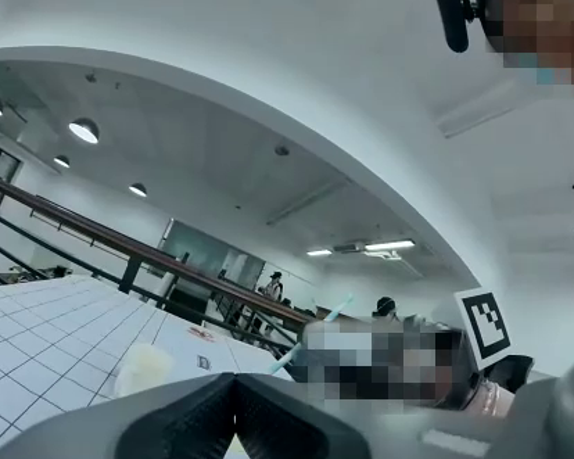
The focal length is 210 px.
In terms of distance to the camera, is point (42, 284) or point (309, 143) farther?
point (309, 143)

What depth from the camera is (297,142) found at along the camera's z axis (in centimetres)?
157.7

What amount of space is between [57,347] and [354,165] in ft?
5.95

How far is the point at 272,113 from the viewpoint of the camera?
54.72 inches

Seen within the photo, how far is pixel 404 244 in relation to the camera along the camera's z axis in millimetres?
3903

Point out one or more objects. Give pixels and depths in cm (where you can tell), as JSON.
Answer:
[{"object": "cup", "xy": [143, 370], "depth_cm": 21.4}, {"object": "straw", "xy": [334, 312]}]

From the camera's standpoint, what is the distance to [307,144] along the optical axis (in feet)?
5.17

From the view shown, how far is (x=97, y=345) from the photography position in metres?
0.28

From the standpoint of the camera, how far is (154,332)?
0.52 metres

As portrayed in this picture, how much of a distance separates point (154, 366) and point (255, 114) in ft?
5.17

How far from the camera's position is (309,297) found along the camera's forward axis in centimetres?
595.4

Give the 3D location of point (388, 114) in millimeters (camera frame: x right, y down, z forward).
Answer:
(997, -1104, 1955)

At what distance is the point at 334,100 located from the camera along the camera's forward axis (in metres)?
1.65

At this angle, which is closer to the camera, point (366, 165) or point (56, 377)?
point (56, 377)

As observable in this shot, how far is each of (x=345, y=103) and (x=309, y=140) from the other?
556mm

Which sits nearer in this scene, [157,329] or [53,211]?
[157,329]

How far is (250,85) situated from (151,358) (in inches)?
63.43

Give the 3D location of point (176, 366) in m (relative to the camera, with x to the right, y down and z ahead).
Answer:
(-0.264, 0.342, 0.399)
